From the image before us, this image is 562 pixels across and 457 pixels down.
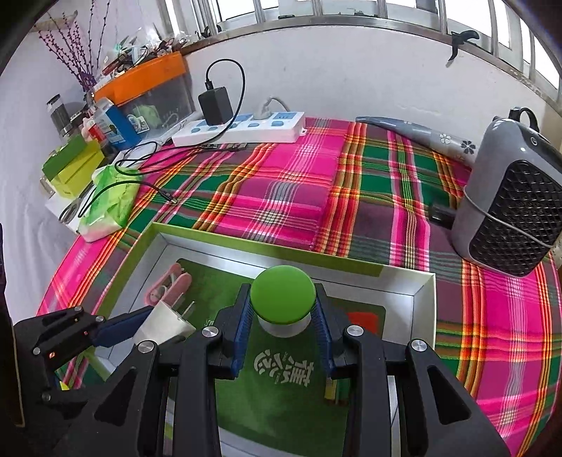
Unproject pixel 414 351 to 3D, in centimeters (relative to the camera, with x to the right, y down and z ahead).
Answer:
(5.0, 4.3, 6.0)

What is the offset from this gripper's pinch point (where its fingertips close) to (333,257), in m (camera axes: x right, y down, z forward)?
(0.033, -0.023, 0.003)

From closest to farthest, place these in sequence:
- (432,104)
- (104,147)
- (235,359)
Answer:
(235,359) < (432,104) < (104,147)

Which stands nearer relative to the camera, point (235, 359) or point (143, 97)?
point (235, 359)

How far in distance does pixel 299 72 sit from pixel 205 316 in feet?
1.687

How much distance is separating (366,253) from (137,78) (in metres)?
0.584

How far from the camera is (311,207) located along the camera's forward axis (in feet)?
0.680

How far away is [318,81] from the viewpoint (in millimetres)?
399

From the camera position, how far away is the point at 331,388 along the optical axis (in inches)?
4.35

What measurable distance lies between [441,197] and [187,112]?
0.663m

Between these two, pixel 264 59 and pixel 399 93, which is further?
pixel 264 59

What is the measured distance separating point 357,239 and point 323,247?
3.1 centimetres

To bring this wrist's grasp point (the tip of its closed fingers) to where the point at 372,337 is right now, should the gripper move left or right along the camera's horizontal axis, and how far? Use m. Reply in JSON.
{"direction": "right", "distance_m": 0.035}

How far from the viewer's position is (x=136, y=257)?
0.171 meters

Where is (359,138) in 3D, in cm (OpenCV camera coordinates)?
(12.3, -15.1, 29.4)

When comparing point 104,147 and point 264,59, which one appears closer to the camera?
point 264,59

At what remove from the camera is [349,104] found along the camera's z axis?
1.361 feet

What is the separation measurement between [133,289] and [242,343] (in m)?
0.153

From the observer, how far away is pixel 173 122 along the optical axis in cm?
49.8

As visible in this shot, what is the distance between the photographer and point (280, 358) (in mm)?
129

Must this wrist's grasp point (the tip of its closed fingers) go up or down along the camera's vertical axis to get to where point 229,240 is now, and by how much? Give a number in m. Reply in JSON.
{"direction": "up", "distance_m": 0.033}

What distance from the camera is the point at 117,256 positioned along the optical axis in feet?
0.705

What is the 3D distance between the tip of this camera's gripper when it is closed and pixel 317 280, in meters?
0.041

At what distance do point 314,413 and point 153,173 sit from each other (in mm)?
397

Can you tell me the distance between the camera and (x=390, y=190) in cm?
21.4

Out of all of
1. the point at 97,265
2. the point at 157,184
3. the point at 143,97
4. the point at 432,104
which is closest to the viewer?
the point at 97,265

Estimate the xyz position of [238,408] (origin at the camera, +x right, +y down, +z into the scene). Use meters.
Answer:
(-0.028, 0.115, 0.109)
